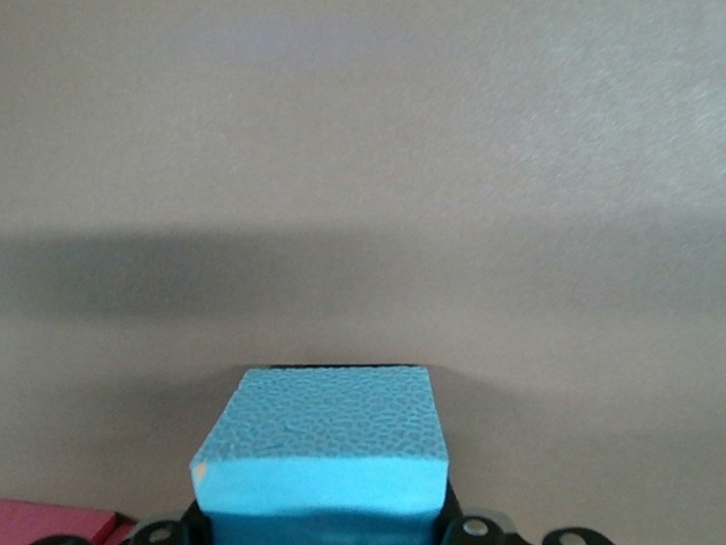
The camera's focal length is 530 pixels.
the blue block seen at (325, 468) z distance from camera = 4.7 in
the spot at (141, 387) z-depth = 7.4 in
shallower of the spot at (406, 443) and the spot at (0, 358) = the spot at (406, 443)
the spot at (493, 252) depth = 6.7 in
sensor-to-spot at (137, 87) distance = 6.8 in
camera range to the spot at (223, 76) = 6.7 in
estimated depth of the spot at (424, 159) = 6.6 in
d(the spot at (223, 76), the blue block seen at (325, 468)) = 4.9 in
